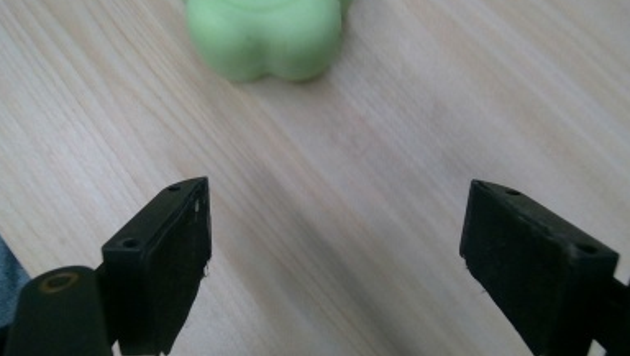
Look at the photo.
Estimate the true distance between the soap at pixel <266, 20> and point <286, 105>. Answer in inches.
Roughly 1.4 in
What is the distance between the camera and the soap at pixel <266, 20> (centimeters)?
Roughly 10.8 cm
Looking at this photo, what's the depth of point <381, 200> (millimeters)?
Roughly 134 mm
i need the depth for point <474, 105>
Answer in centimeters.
Roughly 13.9 cm
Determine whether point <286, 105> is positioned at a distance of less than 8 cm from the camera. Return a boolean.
False
